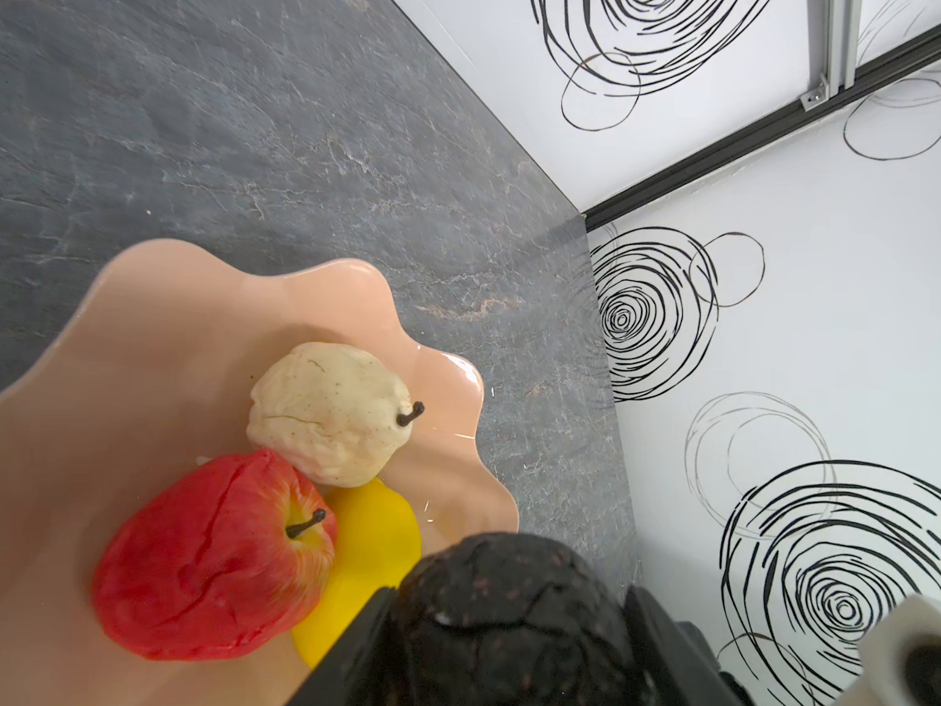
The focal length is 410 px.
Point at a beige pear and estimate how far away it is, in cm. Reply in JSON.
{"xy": [332, 413], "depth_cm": 17.4}
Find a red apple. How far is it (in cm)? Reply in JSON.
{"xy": [214, 567], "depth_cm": 13.3}
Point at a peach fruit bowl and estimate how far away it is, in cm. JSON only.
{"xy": [129, 402], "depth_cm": 15.7}
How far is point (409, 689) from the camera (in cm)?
6.8
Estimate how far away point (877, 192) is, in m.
0.591
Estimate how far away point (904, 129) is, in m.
0.588
